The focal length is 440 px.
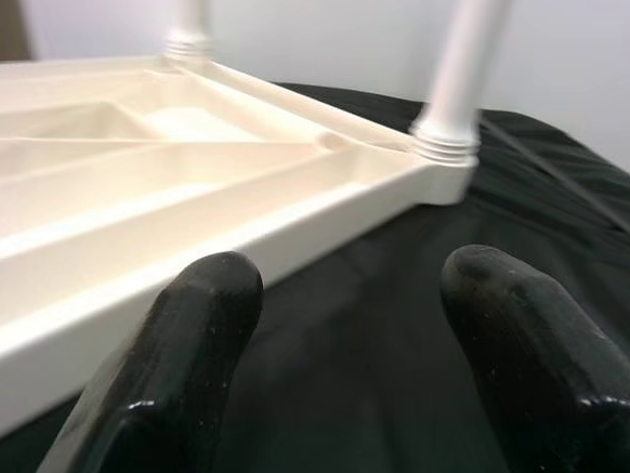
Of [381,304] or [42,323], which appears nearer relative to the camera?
[42,323]

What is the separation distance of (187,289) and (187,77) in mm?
382

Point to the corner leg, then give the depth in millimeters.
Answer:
(462, 68), 290 millimeters

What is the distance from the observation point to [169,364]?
6.0 centimetres

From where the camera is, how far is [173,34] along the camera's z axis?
1.549ft

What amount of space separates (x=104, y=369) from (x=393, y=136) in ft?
0.986

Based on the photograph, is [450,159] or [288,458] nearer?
[288,458]

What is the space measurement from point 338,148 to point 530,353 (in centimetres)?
27.2

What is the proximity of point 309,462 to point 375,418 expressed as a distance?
0.108 feet

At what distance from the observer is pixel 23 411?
0.442ft

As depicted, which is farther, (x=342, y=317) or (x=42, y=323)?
(x=342, y=317)

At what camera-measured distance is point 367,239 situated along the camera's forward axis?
283 millimetres

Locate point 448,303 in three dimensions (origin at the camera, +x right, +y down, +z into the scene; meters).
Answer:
(0.029, 0.015, 0.097)

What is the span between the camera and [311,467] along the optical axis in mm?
151

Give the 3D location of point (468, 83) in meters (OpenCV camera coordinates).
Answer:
(0.100, -0.100, 0.290)

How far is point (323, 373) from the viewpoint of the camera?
0.187 m

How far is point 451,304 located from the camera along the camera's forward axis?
0.309 feet

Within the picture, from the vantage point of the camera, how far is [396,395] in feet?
0.597
